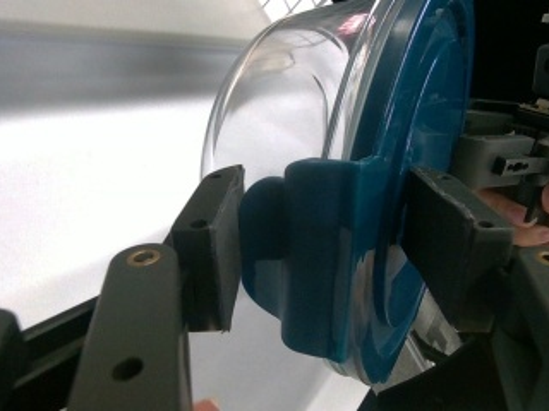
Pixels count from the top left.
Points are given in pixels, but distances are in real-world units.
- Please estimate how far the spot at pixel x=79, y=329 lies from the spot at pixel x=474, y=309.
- roughly 83 millimetres
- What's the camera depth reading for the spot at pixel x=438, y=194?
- roughly 91 millimetres
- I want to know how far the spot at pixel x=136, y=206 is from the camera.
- roughly 216 millimetres
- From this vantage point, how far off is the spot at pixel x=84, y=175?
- roughly 205 millimetres
